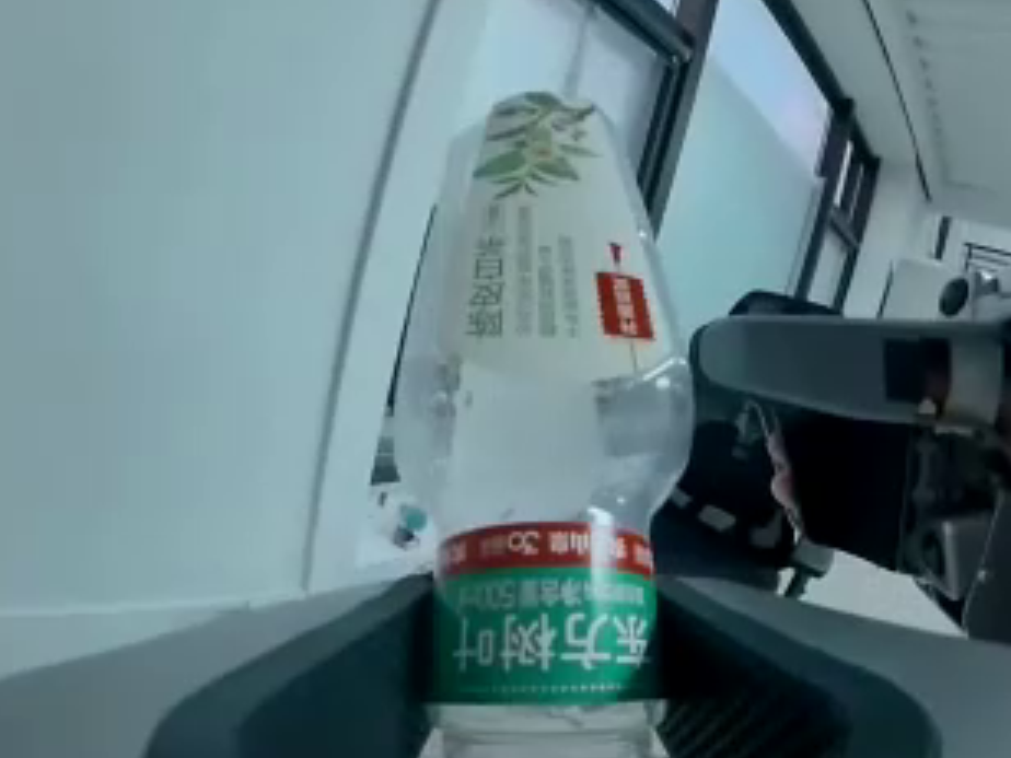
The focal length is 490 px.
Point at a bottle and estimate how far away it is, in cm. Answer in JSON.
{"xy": [543, 411], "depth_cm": 8.8}
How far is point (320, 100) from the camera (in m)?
0.642
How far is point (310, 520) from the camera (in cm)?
81.6
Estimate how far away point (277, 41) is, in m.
0.577
